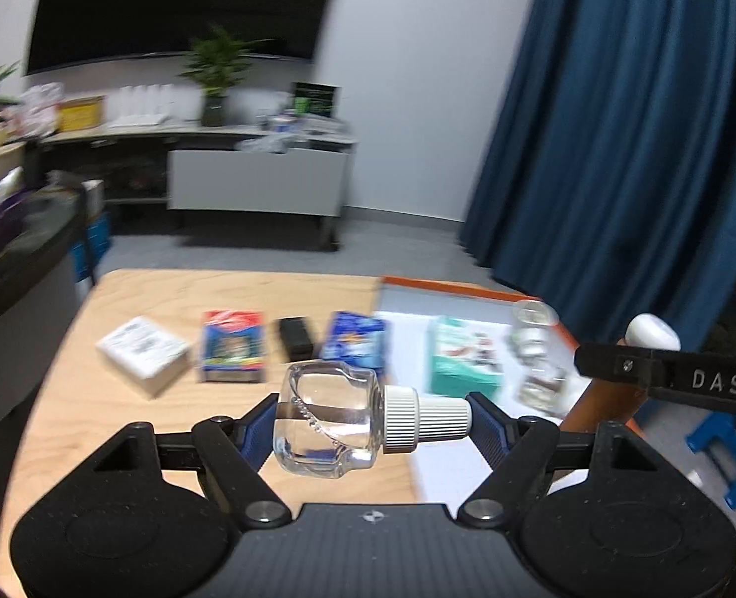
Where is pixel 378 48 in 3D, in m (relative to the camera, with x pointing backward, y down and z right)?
(-1.374, -1.109, 0.038)

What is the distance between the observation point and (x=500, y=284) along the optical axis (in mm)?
1590

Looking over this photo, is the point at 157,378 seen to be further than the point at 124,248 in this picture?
No

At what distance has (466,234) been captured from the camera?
182.1 centimetres

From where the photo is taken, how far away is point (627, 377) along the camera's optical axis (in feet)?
0.366

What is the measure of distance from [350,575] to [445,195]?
195.6cm

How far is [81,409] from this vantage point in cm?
23.8

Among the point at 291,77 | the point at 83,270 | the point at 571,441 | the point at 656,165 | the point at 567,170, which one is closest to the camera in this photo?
the point at 571,441

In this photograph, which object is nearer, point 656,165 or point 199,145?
point 656,165

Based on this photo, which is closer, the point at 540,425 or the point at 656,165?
the point at 540,425

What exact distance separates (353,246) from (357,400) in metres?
1.466

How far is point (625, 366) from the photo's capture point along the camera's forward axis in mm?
115

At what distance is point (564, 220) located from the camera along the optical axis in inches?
49.12

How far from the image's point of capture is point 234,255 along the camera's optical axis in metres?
1.299

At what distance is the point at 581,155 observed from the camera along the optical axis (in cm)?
115.8

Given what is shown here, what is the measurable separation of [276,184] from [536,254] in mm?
1069

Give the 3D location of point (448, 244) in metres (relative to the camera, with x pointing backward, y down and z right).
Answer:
(-1.846, -0.280, 0.409)

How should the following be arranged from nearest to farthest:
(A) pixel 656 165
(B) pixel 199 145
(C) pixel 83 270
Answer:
1. (A) pixel 656 165
2. (C) pixel 83 270
3. (B) pixel 199 145

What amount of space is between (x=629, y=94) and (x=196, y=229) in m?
1.742

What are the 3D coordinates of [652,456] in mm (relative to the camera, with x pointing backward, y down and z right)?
(-64, 37, 68)

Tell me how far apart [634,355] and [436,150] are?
5.843 ft

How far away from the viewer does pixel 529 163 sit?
1.431 m

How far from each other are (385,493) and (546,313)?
0.304 meters
